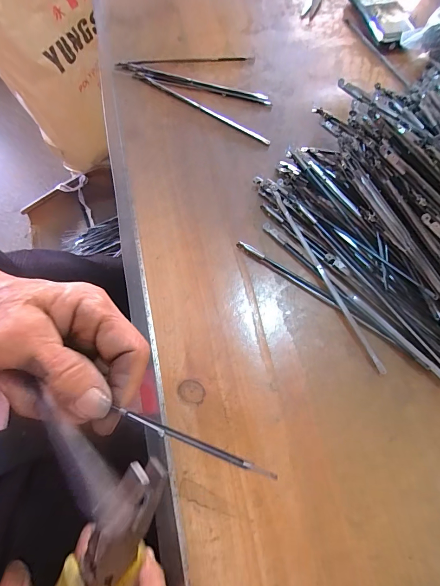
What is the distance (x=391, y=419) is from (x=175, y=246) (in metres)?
0.220

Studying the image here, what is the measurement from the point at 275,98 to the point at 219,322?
274mm

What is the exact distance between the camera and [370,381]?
0.238 metres

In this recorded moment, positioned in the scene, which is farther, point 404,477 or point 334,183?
point 334,183

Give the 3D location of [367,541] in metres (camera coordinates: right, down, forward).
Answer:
(0.092, 0.154, 0.204)

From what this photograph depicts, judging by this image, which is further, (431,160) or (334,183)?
(334,183)

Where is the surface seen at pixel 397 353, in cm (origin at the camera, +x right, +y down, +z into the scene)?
(13.9, 4.6, 24.4)

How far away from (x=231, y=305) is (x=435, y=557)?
0.677ft

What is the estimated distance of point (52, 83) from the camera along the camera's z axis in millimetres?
714

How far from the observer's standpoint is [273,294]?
26.4cm

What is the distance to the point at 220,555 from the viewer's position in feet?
0.677

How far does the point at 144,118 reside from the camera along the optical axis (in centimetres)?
33.5

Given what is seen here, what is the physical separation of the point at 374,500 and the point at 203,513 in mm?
112

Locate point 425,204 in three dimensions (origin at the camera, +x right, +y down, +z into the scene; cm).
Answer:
(16.1, -7.0, 23.5)

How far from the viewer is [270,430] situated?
9.01 inches

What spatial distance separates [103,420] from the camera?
0.168 meters

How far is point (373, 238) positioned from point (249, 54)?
11.17 inches

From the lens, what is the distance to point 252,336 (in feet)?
0.833

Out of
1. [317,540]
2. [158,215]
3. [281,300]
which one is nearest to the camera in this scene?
[317,540]

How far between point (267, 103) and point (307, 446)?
34.5 cm

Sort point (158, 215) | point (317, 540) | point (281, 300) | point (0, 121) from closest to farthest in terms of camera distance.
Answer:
point (317, 540), point (281, 300), point (158, 215), point (0, 121)

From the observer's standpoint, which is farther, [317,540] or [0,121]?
[0,121]

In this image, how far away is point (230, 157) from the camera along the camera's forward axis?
1.052 ft
